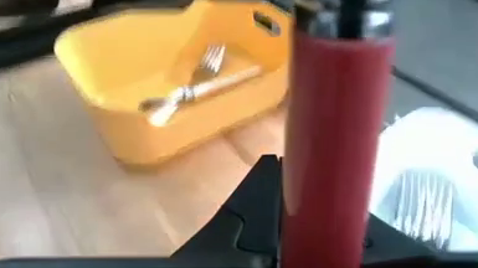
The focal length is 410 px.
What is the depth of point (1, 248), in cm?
28.3
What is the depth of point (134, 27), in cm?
40.7
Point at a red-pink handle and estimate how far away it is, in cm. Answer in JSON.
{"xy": [340, 66], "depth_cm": 4.5}
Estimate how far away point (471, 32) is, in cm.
227.0
